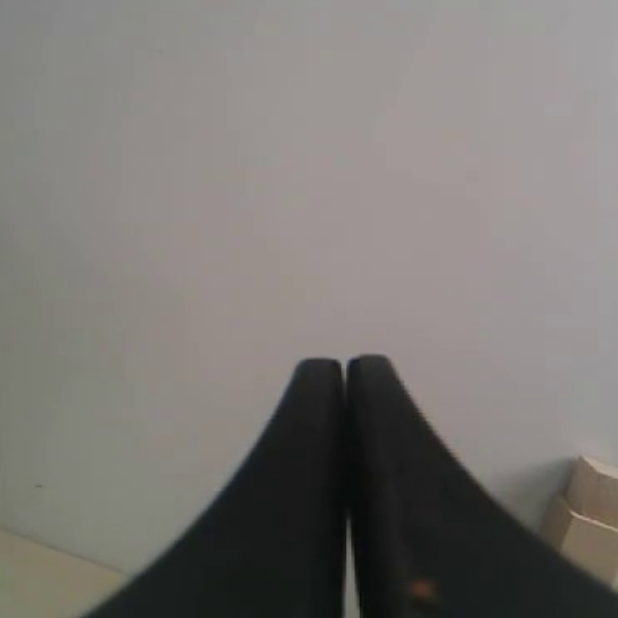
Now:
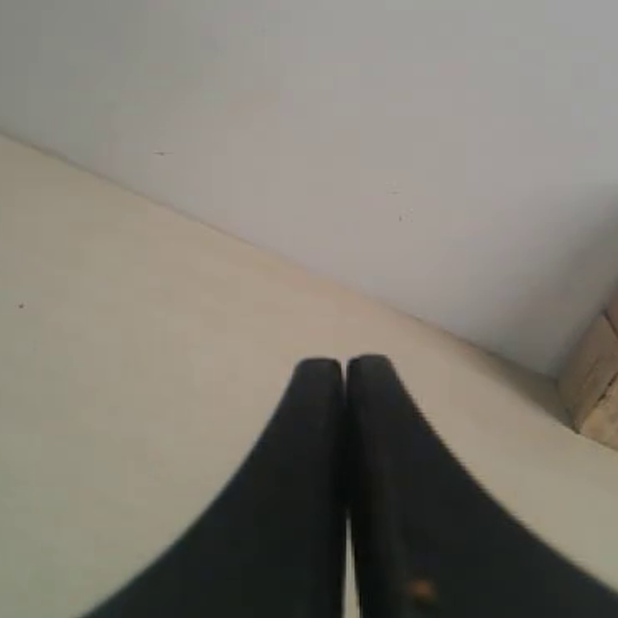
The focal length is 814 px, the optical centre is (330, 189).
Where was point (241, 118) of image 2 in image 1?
[123, 442]
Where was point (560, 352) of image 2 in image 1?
out of view
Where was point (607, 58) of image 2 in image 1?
[466, 354]
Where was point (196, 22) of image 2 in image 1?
[77, 351]
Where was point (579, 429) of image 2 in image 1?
out of view
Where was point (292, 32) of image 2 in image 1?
[172, 352]
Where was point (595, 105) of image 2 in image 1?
[463, 398]
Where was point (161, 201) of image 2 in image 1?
[39, 540]
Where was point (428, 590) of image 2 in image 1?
on the gripper
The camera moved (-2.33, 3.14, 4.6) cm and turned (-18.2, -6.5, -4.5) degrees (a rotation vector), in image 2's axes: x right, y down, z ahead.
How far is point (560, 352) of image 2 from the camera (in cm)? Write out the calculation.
In image 1: out of view, so can't triangulate
Depth ≈ 70.3 cm
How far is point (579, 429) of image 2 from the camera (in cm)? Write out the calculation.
In image 1: out of view, so can't triangulate
Depth ≈ 65.6 cm
